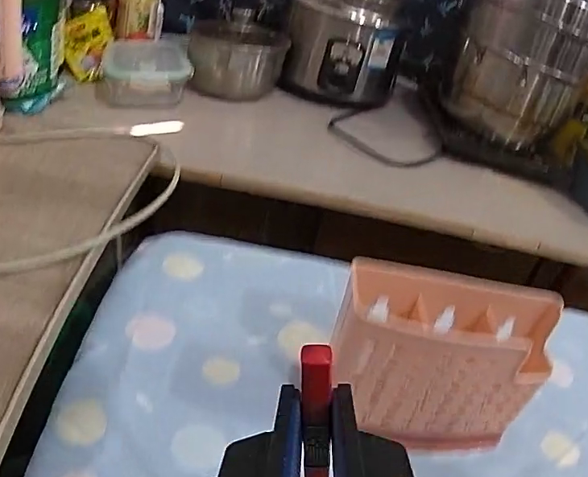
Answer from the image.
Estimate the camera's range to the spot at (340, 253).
826 millimeters from the camera.

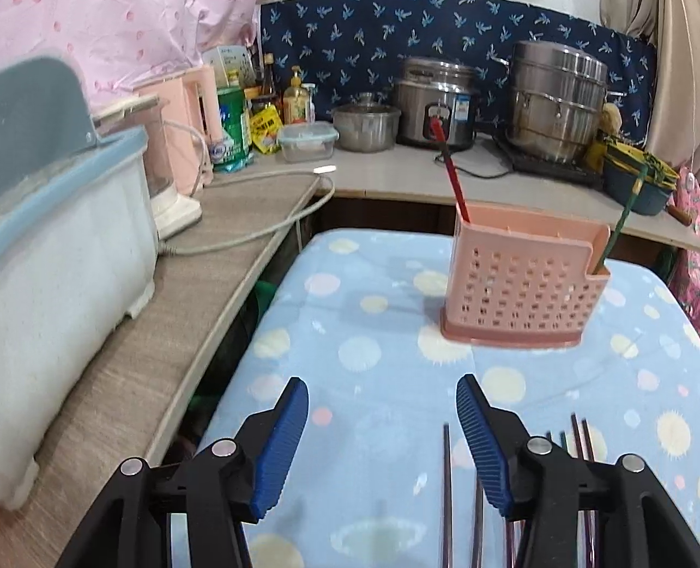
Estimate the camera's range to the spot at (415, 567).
182 millimeters from the camera.

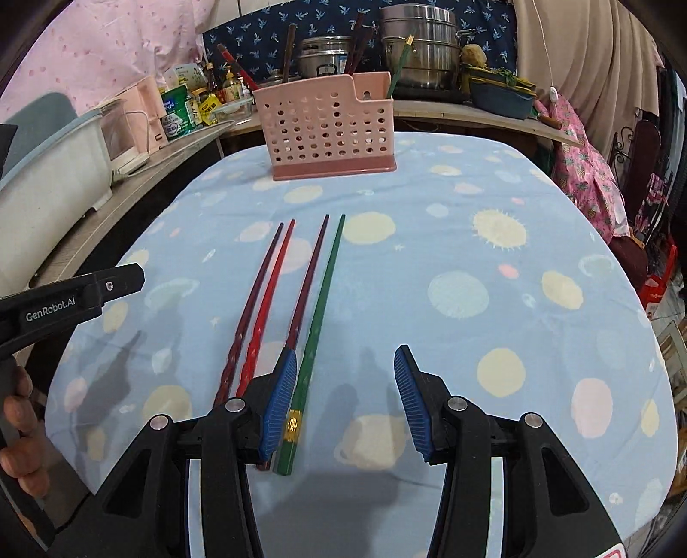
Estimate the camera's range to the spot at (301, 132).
311 millimeters from the camera.

